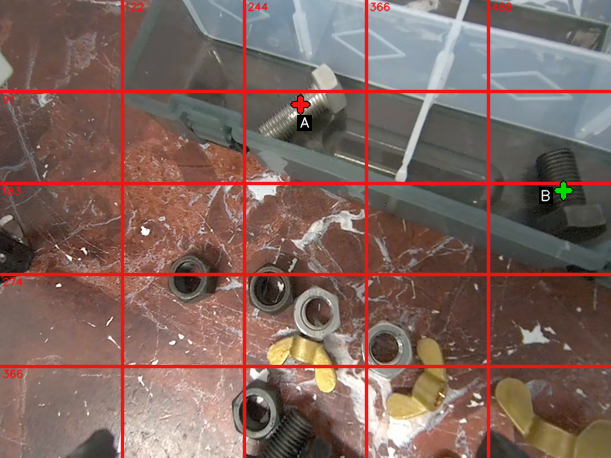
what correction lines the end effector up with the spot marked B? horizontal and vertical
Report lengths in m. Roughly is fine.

That's 0.13 m right and 0.03 m up.

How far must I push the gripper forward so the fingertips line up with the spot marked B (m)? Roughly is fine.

Something like 0.10 m.

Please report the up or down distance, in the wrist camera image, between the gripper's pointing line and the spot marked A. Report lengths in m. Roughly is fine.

Jog 0.06 m up.

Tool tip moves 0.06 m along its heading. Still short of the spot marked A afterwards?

yes

